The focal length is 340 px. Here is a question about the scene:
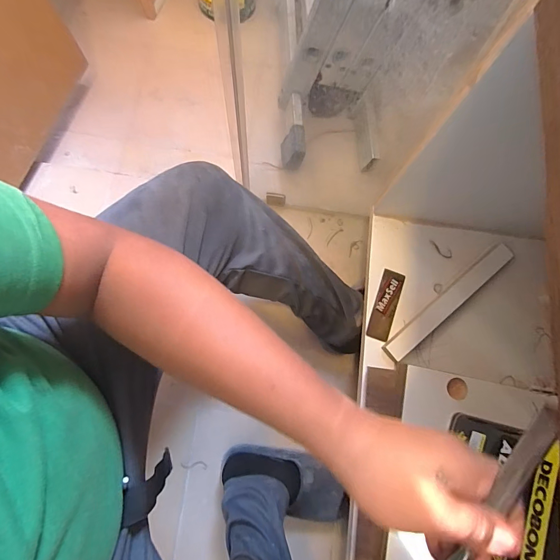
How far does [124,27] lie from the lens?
938 millimetres

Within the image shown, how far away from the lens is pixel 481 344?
2.088 ft

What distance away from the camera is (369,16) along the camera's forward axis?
0.624 meters

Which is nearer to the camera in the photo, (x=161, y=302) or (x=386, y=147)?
(x=161, y=302)

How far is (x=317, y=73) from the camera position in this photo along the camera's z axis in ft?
2.451

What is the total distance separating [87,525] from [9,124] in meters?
0.755

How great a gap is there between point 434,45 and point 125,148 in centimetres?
74.7

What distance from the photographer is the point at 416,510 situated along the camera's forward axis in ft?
0.650

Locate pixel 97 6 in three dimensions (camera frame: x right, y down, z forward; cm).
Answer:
(-49.7, -74.5, 92.5)

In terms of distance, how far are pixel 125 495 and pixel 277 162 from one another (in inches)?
29.39

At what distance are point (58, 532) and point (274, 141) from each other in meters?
0.843

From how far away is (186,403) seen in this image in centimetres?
70.8

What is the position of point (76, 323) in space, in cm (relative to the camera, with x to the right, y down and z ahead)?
(-22.3, 4.8, 37.3)

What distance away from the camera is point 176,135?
87.7 cm

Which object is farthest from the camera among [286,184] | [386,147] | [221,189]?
[286,184]

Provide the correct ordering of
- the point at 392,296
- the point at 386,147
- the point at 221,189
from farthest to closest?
the point at 386,147 → the point at 392,296 → the point at 221,189

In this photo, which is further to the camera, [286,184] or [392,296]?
[286,184]

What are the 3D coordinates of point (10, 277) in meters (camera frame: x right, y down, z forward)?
(-0.165, -0.002, 0.208)

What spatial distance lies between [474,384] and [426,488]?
0.444 metres

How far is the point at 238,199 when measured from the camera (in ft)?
1.576

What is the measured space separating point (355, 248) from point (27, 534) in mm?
717

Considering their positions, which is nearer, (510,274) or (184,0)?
(510,274)

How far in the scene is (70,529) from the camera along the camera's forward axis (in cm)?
24.5
